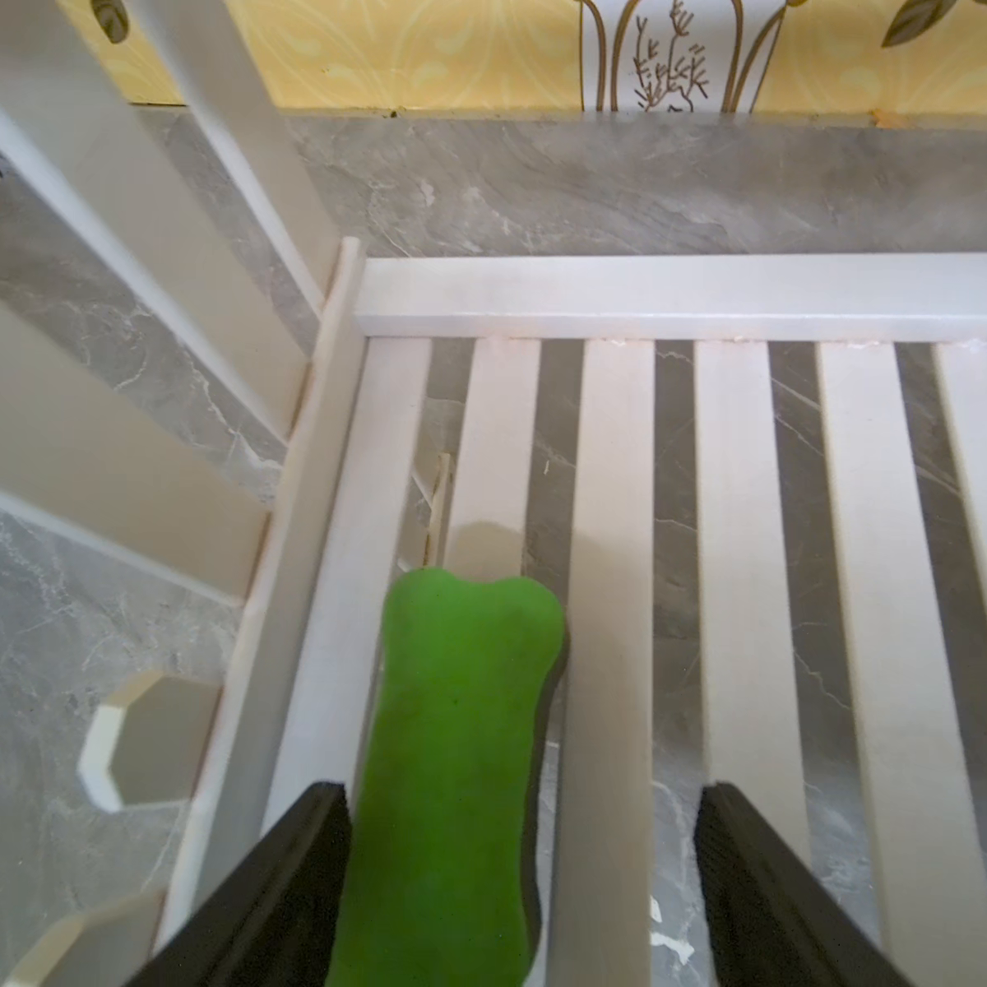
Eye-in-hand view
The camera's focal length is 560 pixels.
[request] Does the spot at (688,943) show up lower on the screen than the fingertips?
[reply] yes
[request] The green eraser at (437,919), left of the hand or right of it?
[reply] left
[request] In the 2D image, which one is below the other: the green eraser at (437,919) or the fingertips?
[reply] the green eraser at (437,919)
